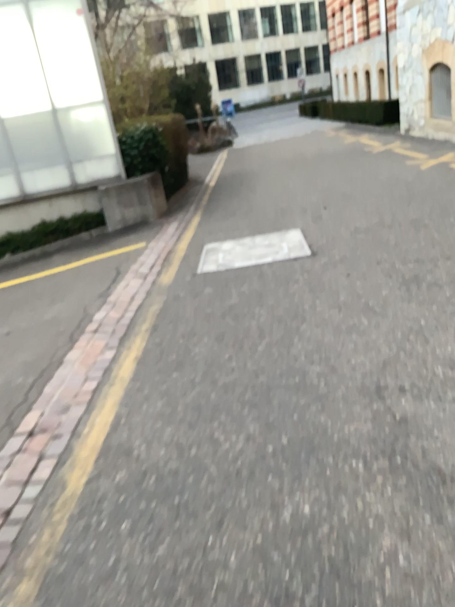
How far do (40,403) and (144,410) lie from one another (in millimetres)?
684

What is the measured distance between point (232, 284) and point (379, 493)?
2.68m

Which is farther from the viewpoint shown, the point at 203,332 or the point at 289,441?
the point at 203,332

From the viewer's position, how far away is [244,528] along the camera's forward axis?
1.82 meters

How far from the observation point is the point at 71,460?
2402 mm

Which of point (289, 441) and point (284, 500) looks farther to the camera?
point (289, 441)

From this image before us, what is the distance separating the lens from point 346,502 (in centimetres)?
184

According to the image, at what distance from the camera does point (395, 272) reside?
393cm

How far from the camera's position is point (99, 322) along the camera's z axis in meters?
4.07

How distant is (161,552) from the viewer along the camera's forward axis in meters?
1.78

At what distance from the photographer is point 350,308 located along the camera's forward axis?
3.46 meters

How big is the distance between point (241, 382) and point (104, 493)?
0.97 metres

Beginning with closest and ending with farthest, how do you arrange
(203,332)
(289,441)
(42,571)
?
(42,571), (289,441), (203,332)

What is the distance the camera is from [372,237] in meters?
4.86

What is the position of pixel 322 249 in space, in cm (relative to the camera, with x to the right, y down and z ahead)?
(90, -45, 478)

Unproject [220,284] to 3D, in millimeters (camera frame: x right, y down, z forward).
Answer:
(-52, -106, 4402)

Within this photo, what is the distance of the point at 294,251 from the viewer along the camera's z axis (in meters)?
4.86

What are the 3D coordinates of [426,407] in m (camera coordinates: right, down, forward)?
(0.88, 0.49, 2.26)

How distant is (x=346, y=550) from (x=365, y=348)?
1413mm

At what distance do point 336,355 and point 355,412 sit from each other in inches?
22.8

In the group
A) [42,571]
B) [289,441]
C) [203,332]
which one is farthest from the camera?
[203,332]

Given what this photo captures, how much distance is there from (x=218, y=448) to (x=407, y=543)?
908 millimetres

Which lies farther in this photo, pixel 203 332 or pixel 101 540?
pixel 203 332
